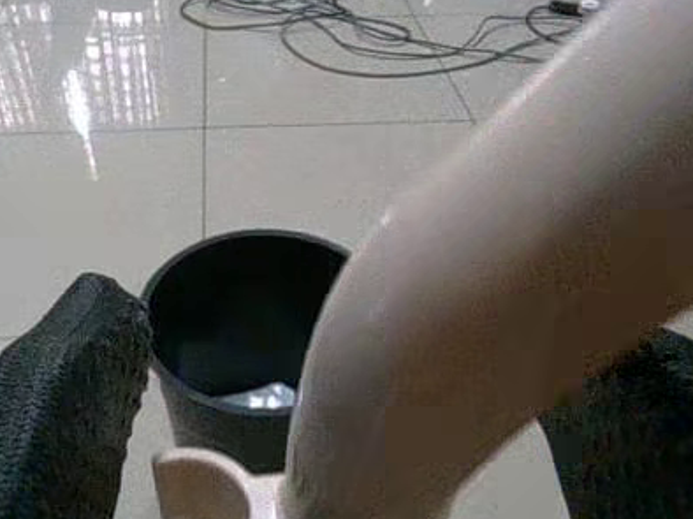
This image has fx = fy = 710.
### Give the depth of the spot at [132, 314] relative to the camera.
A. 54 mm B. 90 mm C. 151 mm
B

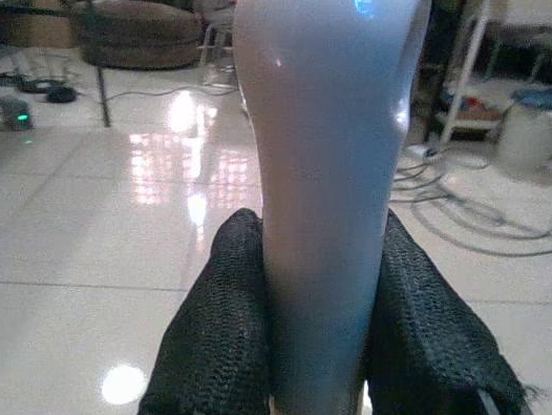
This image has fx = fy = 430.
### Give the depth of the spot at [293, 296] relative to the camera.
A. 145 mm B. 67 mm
B

